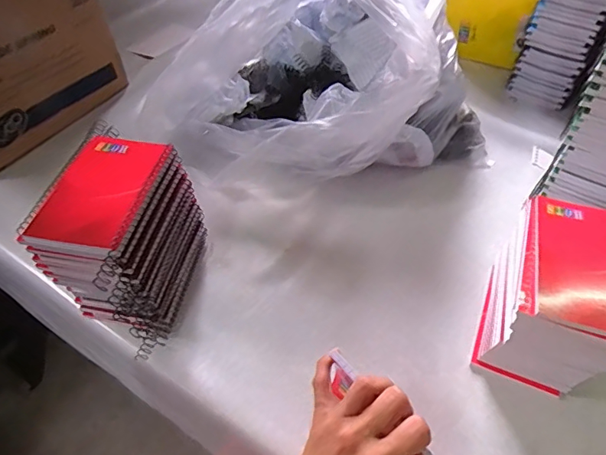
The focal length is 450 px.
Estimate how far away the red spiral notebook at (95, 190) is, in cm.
40.6
